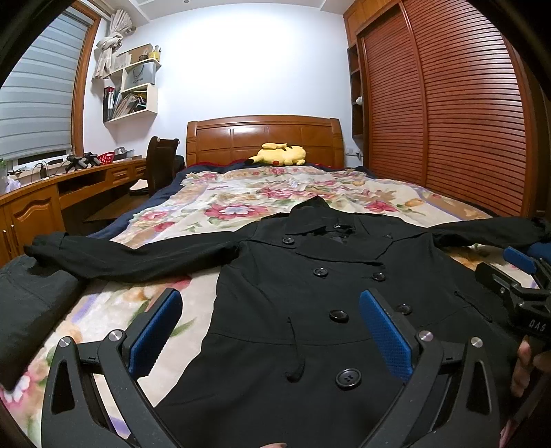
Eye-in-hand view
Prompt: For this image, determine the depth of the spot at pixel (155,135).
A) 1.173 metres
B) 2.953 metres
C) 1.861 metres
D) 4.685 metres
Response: C

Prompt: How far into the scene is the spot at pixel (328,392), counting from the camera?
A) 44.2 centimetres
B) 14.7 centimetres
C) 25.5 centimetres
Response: B

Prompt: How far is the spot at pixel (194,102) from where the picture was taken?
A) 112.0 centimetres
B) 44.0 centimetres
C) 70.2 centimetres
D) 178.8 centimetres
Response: D

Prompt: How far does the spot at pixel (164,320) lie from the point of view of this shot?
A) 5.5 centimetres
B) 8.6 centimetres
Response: B

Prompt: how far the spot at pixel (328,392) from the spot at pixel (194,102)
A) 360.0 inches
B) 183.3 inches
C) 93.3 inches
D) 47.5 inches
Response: C

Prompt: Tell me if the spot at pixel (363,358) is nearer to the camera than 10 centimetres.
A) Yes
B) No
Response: B

